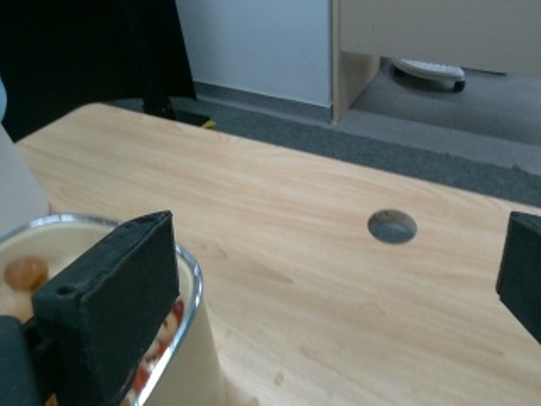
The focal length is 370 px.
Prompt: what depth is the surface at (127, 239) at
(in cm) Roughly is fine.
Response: about 8 cm

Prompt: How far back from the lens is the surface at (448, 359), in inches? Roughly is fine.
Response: about 10 in

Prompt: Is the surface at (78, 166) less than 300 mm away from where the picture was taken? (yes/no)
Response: no

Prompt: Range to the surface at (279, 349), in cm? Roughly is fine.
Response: about 29 cm

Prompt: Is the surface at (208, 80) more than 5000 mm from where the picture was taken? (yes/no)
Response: no

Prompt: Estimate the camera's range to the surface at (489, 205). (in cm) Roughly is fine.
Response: about 37 cm

